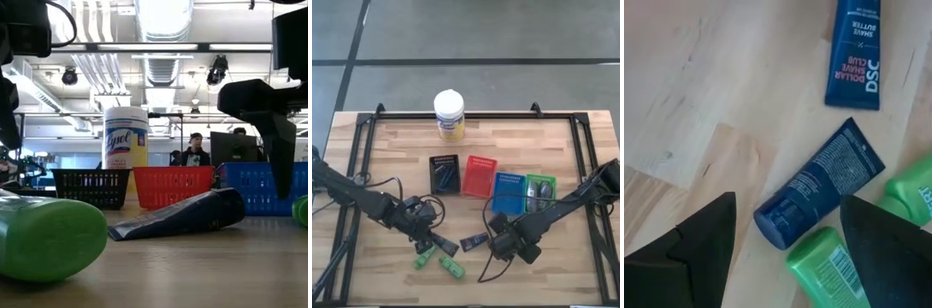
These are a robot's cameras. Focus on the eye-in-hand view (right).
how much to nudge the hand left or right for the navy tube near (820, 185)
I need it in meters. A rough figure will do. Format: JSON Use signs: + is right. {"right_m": 0.02}
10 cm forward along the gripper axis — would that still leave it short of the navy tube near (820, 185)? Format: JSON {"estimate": false}
